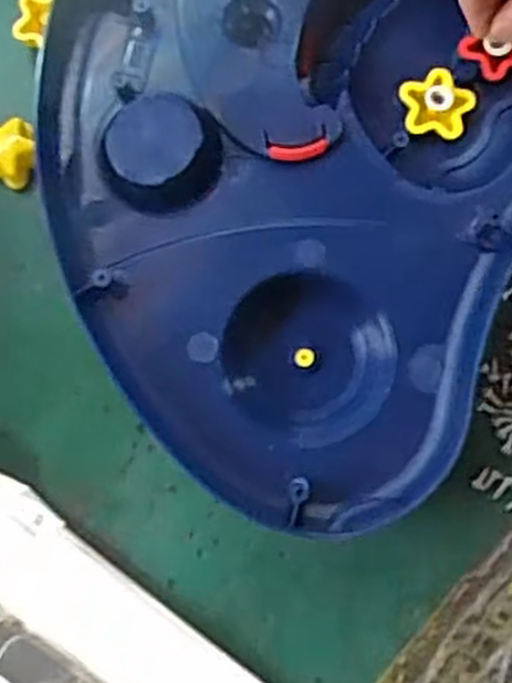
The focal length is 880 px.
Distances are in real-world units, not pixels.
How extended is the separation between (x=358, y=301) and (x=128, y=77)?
0.377ft

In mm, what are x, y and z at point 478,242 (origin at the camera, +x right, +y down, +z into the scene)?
(76, -34, 300)

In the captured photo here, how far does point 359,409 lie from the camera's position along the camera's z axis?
295mm

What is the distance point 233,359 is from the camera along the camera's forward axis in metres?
0.329

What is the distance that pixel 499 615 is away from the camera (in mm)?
319

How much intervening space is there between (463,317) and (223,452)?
92 millimetres

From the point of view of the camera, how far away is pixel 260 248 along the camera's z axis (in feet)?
0.982

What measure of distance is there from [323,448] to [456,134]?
0.123 meters

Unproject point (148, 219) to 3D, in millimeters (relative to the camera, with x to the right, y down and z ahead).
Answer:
(-38, -43, 305)

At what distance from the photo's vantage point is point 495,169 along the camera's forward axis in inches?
12.16

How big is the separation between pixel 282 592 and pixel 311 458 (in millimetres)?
58

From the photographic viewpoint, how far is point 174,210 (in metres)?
0.305

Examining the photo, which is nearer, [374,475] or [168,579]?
[374,475]

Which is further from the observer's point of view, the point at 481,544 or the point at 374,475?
the point at 481,544

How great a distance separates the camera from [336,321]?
0.308 meters

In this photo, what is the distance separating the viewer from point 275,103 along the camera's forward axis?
30.2 centimetres

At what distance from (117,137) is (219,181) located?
0.127 ft

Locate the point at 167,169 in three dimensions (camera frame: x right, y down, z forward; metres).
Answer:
(-0.030, -0.057, 0.288)

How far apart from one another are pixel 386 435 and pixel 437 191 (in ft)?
0.283

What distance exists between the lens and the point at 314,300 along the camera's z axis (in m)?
0.312
